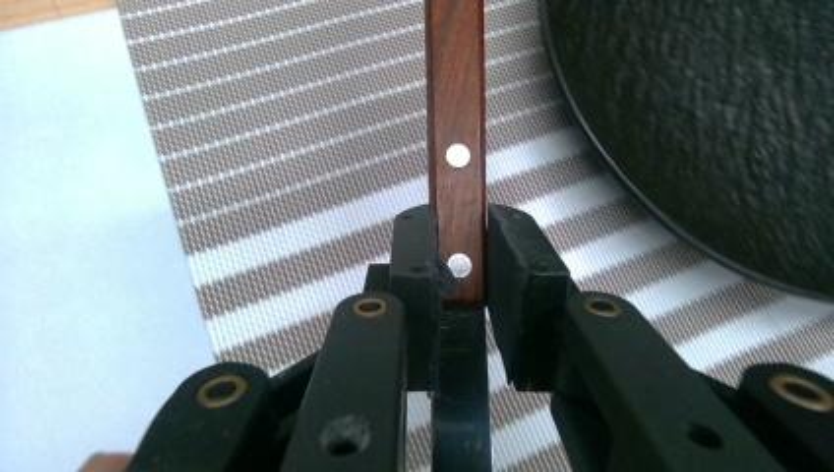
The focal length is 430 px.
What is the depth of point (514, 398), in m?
0.140
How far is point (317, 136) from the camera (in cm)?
15.9
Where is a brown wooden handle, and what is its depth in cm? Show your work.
Position in the image: (453, 128)
Endpoints: (430, 153), (485, 152)
Apparent size = sqrt((485 - 430)^2 + (153 - 152)^2) = 55 px
Actual size ≈ 1.3 cm
Depth = focal length * actual size / apparent size = 430 * 1.3 / 55 = 10.2 cm
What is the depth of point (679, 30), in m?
0.174
